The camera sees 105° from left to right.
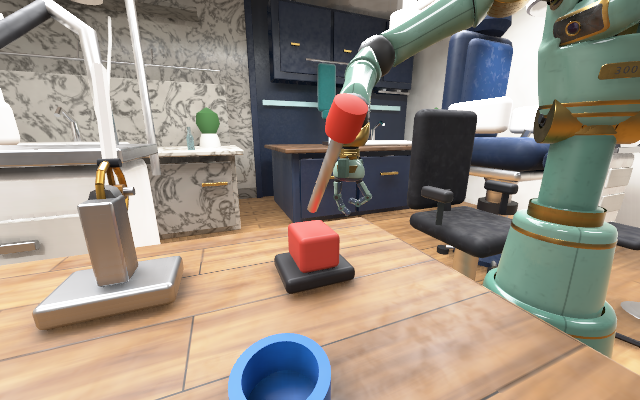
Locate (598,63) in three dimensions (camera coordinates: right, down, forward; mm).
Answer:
(468, -229, 418)

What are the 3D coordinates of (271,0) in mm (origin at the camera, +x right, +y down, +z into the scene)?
(-671, -2762, 3439)

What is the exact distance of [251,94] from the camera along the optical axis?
3831mm

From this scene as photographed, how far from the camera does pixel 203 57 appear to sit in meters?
3.554

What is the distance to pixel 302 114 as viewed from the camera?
13.969ft

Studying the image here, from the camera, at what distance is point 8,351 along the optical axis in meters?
0.331

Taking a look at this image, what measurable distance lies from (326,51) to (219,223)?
119.53 inches

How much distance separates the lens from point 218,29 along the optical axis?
354.1cm

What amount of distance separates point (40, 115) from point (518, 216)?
428.8 cm

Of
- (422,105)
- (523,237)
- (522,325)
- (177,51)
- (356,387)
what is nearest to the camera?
(356,387)

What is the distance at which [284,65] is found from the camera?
365.7 centimetres

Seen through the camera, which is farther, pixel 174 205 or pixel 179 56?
pixel 179 56

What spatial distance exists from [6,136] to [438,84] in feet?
16.353

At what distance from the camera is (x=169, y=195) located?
7.914 feet

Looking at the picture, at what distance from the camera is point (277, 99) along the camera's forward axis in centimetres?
405.3

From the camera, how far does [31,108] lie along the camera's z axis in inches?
107.01

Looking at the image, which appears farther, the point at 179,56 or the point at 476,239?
the point at 179,56

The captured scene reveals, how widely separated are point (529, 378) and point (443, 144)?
1.316 meters

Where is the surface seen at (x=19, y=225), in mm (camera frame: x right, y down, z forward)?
(-924, 78, 764)

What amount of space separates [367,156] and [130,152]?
8.617 ft

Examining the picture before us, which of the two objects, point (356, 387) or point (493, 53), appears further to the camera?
point (493, 53)

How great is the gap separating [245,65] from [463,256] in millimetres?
3875

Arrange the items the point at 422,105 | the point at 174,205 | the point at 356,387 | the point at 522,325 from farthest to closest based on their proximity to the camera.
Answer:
the point at 422,105, the point at 174,205, the point at 522,325, the point at 356,387
